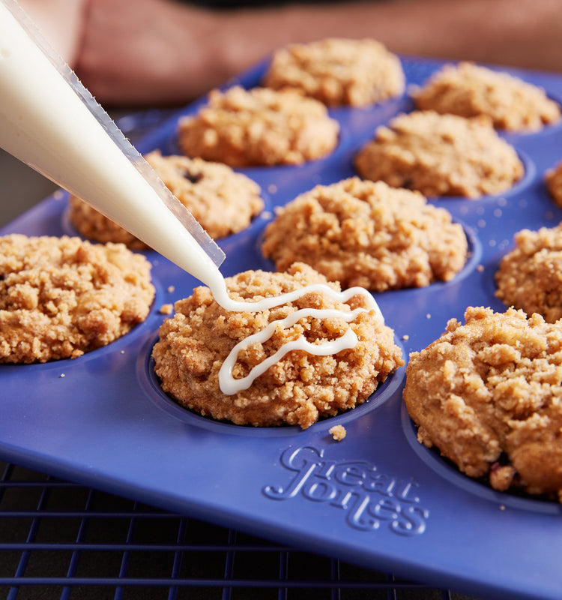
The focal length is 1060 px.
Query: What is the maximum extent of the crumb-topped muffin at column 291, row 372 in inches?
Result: 2.8 inches
